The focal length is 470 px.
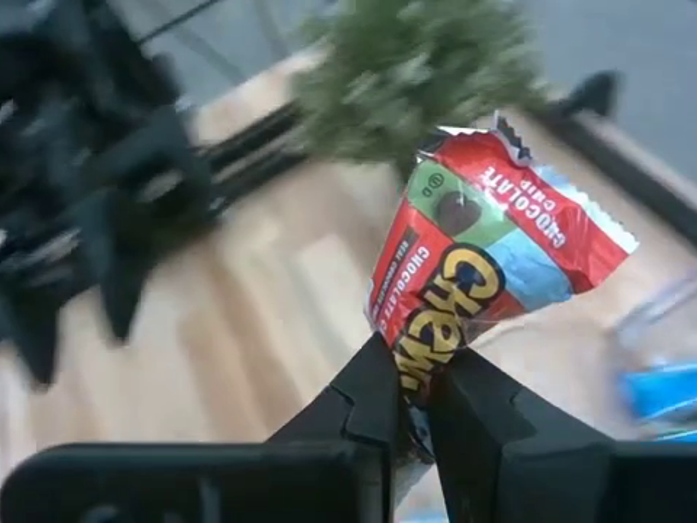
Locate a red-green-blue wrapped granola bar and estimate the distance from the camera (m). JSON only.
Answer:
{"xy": [492, 269], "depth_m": 0.079}

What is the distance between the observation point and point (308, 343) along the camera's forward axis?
0.403 meters

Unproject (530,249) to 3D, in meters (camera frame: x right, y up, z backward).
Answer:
(0.030, 0.002, -0.077)

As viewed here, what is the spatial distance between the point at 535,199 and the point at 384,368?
0.126ft

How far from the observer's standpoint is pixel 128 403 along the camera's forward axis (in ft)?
1.376

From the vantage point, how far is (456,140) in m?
0.084

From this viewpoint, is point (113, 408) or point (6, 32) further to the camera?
point (113, 408)

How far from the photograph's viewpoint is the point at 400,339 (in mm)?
87

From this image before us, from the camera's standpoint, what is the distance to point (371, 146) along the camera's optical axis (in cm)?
34.0

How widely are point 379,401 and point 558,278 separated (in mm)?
36

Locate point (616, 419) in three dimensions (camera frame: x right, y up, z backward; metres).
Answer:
(0.181, -0.106, -0.309)

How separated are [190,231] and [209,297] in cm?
9.0

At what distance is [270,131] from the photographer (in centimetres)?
53.0

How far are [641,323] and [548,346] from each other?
0.226ft

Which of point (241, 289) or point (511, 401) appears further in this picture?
point (241, 289)

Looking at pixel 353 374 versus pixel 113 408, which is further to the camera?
pixel 113 408

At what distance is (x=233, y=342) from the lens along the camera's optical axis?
16.66 inches

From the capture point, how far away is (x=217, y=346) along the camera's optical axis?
0.425 m
